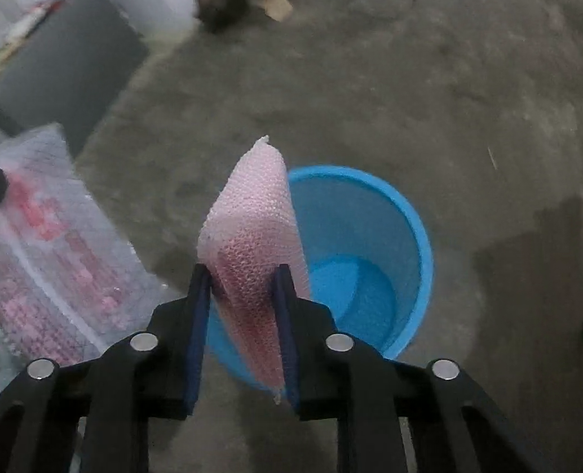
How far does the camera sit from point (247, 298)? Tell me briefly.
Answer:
4.9 in.
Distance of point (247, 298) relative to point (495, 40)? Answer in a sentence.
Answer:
It comes to 34.1 in.
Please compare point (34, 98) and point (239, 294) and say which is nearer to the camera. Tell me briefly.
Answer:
Closer: point (239, 294)
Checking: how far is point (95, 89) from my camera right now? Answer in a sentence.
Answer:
Its depth is about 35.6 in.
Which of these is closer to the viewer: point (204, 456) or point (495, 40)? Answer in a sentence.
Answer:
That's point (204, 456).
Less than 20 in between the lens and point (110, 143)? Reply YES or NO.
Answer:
NO.
